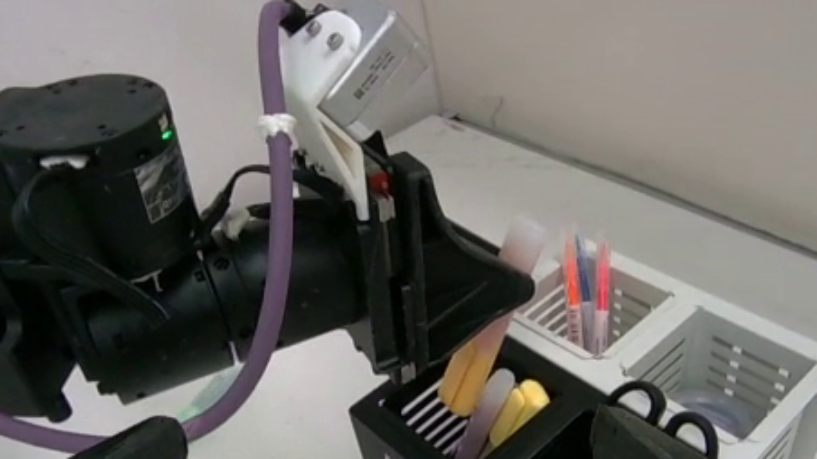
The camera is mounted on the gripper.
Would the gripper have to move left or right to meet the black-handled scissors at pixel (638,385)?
right
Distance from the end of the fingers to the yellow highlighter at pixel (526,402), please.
26.4 centimeters
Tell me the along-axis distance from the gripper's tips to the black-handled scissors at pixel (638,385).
13.0 centimeters
